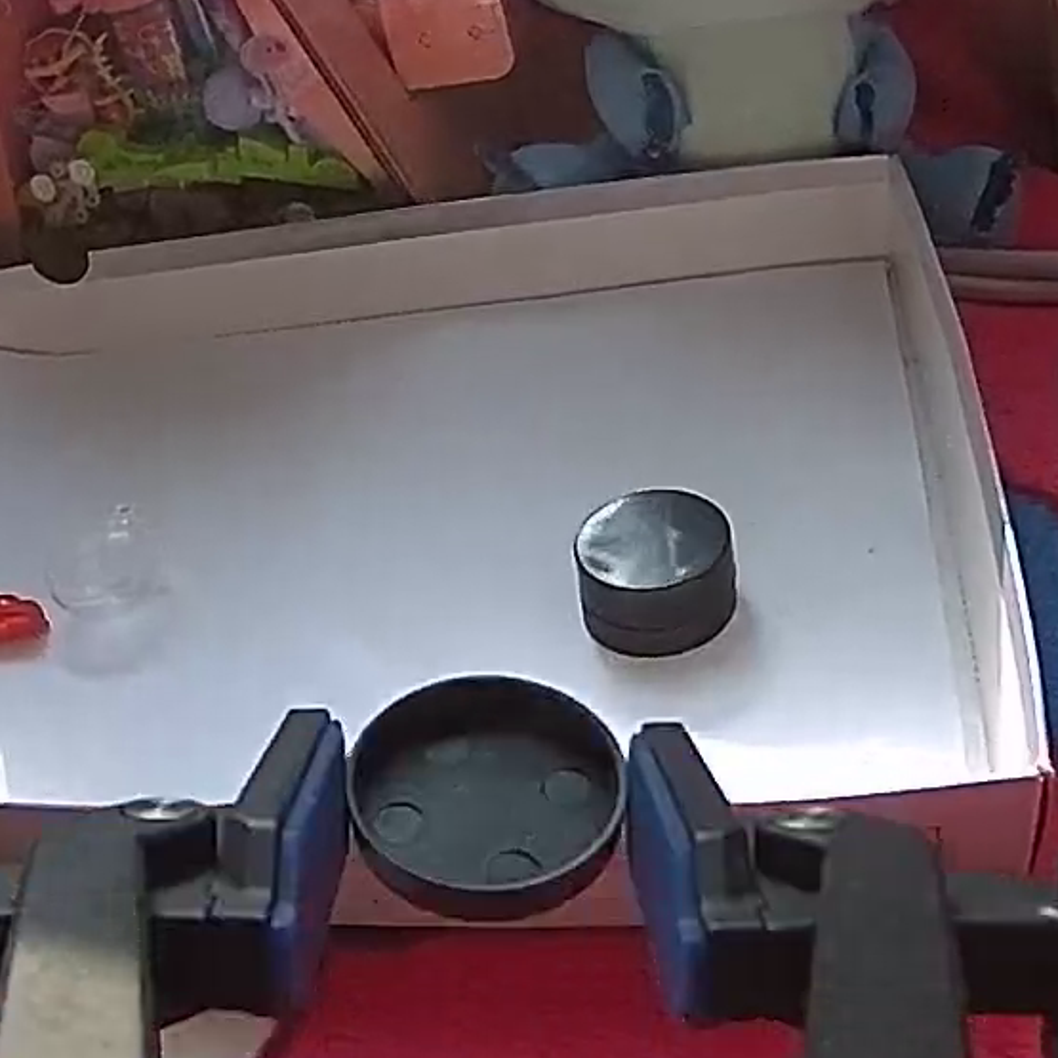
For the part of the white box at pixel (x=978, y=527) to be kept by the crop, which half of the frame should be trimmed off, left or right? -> Left
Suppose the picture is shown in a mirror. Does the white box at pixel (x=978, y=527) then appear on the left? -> Yes
